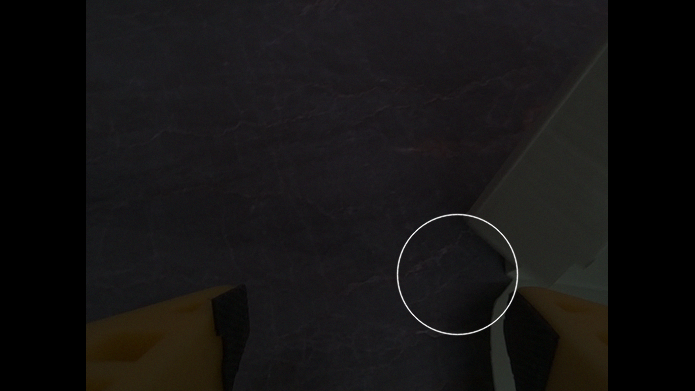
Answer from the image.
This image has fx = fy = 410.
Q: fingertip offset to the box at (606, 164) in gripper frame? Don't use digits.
Right eight centimetres, up one centimetre, forward five centimetres.

